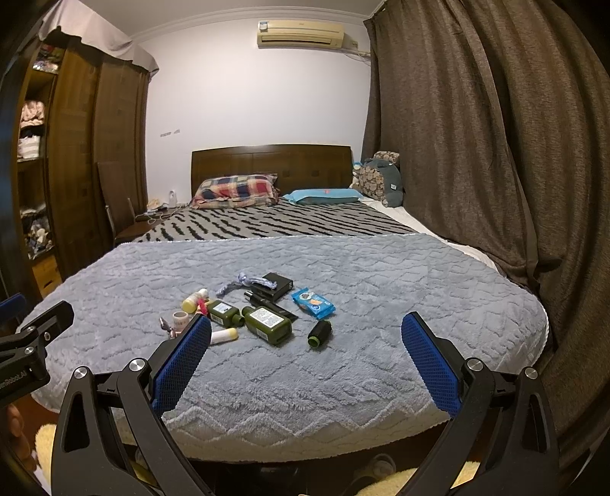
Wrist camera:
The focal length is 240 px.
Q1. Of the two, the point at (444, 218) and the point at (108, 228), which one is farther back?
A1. point at (108, 228)

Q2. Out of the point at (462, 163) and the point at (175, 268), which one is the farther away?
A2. point at (462, 163)

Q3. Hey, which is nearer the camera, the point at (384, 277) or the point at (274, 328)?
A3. point at (274, 328)

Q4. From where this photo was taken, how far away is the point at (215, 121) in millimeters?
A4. 1846

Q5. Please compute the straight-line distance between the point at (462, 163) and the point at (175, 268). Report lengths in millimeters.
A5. 1320

